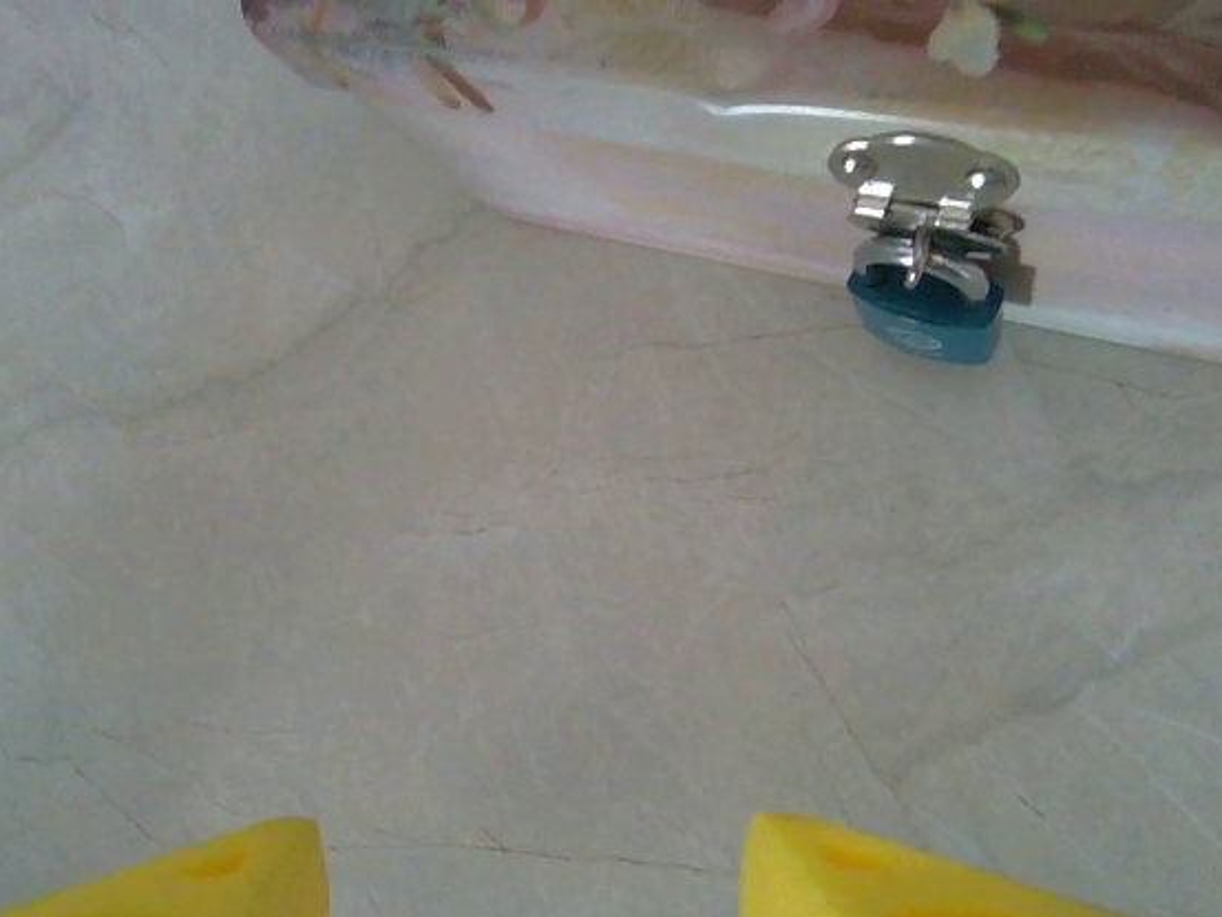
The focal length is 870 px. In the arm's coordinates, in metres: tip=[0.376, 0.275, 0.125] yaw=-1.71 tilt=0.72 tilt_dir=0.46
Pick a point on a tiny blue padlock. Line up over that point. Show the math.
Tiny blue padlock: pixel (931, 321)
Where the gripper would land: (748, 742)
Error right in the picture: about 0.042 m
Error up in the picture: about 0.075 m
Picture right, in the arm's axes = (cos(yaw), sin(yaw)) = (cos(-1.71), sin(-1.71)) = (-0.139, -0.990)
Picture up, in the arm's axes = (-sin(yaw), cos(yaw)) = (0.990, -0.139)
Move = error right * picture right + error up * picture up = 0.042 * (-0.139, -0.990) + 0.075 * (0.990, -0.139) = (0.068, -0.052) m
Target = tip + move = (0.376, 0.275) + (0.068, -0.052) = (0.444, 0.223) m
Length of the move = sqrt(0.068^2 + (-0.052)^2) = 0.086 m
Already lined up (within 0.02 m)? 0.086 >= 0.02, so no
